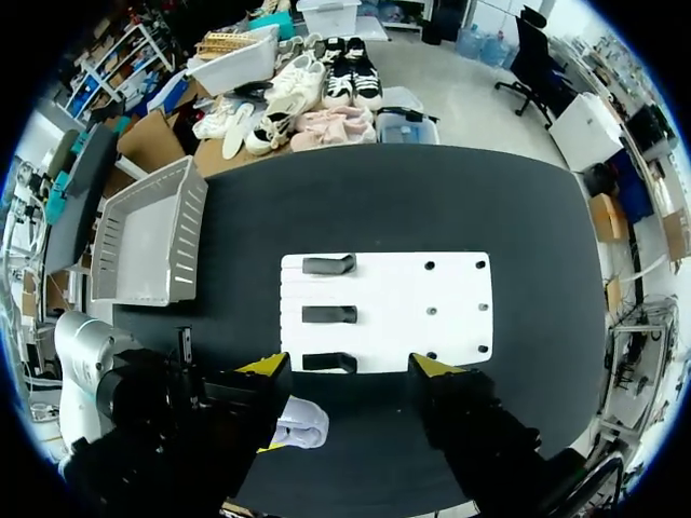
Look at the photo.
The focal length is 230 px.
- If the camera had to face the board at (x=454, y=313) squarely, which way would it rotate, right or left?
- right
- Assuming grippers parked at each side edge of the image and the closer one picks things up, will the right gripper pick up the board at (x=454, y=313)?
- yes
